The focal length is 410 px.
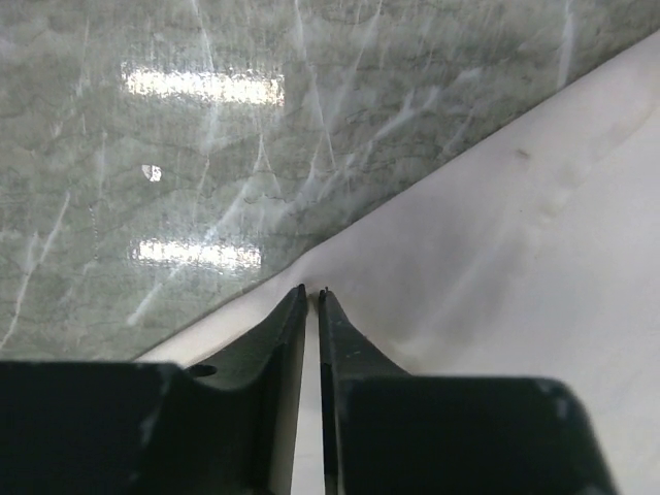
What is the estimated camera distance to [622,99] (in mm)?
137

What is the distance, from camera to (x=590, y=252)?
158 mm

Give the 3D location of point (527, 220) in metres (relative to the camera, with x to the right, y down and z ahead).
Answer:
(0.075, -0.011, 0.152)

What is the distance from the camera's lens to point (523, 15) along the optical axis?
133mm

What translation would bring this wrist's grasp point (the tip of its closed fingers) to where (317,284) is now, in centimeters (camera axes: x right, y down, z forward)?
(0.1, -0.4, 1.2)

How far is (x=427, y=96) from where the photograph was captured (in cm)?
14.1

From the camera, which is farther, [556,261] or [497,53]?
[556,261]

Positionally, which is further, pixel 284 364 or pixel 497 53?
pixel 497 53

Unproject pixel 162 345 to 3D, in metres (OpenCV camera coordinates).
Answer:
(-0.071, 0.041, 0.171)

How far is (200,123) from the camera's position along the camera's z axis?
143 mm

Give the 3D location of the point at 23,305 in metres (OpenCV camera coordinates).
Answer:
(-0.127, 0.023, 0.166)

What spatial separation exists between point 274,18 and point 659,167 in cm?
14.8

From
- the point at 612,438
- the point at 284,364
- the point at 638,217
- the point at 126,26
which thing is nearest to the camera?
the point at 284,364

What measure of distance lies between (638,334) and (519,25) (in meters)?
0.137

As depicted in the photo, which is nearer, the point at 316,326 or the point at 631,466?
the point at 316,326

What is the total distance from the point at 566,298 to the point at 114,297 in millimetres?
186

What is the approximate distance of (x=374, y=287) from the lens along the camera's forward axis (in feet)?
0.527

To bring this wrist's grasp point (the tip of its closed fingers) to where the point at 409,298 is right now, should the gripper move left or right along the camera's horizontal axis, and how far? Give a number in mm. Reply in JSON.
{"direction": "right", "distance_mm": 39}

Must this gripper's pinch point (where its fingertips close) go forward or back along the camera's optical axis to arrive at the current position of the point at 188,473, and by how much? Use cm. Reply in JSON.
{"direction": "back", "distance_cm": 10.5}

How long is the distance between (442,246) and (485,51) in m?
0.070

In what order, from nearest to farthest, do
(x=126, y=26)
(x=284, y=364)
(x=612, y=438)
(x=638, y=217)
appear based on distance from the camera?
1. (x=284, y=364)
2. (x=126, y=26)
3. (x=638, y=217)
4. (x=612, y=438)

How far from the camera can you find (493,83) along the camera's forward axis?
0.140 meters

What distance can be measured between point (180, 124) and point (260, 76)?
3.3 cm

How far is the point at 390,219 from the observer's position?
6.05 inches

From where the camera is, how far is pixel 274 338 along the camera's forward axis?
0.313ft

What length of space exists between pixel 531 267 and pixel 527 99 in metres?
0.064

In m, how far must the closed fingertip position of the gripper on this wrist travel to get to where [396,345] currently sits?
0.046
